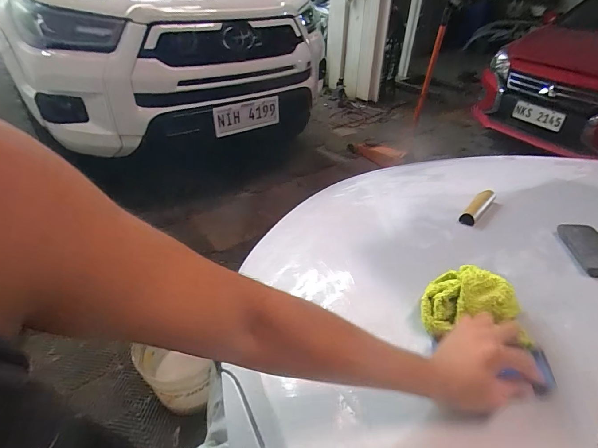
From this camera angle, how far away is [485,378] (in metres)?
0.40

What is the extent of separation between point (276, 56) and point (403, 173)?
98.2 cm

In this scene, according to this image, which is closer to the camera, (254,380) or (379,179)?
(254,380)

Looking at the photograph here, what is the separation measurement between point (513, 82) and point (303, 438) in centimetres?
249.5

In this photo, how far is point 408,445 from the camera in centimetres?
41.0

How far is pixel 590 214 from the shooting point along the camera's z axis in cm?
69.5

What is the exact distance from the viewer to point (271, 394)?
0.52 metres

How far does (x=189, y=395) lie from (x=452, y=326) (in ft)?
3.31

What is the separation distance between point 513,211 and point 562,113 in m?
1.72

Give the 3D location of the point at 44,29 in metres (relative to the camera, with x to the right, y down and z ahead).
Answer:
(-0.944, -0.726, 1.300)

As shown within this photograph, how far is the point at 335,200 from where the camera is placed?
1013 millimetres

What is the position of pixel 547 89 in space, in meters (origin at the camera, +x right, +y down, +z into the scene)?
(1.484, -0.806, 1.943)

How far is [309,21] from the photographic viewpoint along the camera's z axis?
1.83 m

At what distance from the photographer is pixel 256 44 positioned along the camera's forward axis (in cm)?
157.6

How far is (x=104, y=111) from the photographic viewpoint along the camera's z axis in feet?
5.04

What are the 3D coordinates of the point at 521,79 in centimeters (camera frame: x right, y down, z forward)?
(141.3, -92.1, 206.4)

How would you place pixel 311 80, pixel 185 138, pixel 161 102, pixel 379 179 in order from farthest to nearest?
pixel 311 80 → pixel 185 138 → pixel 161 102 → pixel 379 179

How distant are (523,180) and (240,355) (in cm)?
88.3

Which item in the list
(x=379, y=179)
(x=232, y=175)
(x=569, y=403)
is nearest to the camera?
(x=569, y=403)

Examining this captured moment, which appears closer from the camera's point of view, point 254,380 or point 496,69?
point 254,380

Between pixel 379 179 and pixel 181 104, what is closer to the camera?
pixel 379 179

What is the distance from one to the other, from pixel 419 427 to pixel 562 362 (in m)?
0.23

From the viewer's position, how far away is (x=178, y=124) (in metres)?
1.63
